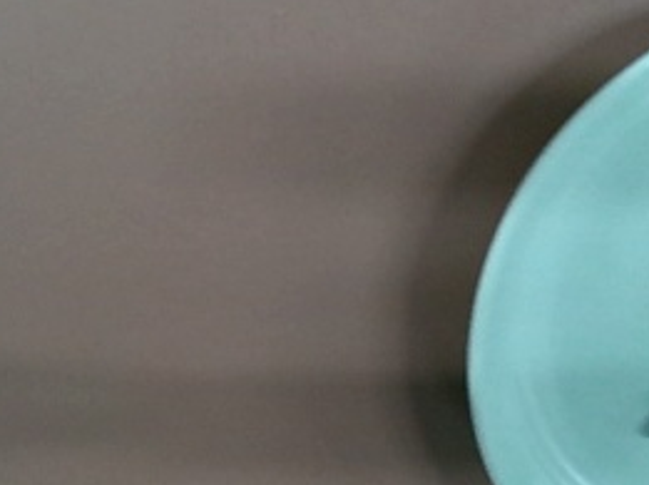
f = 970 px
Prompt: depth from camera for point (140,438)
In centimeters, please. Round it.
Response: 29

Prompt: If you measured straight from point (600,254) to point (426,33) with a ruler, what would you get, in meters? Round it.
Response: 0.08

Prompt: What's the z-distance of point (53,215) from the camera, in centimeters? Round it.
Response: 27

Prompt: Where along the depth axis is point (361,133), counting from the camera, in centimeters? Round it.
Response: 27

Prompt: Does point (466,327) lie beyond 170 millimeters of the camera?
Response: Yes.

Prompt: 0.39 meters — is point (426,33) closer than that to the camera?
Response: Yes.

